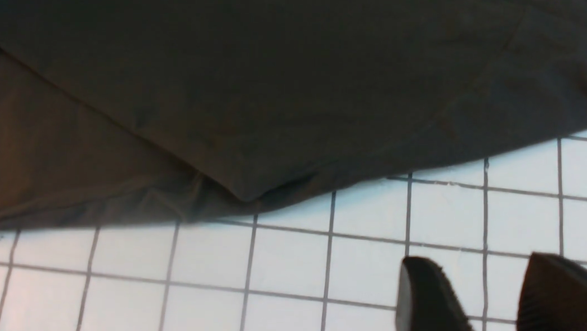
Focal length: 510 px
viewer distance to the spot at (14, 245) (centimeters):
31
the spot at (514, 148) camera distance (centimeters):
33
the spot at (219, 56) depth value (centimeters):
34
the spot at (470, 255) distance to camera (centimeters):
31
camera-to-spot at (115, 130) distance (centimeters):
33
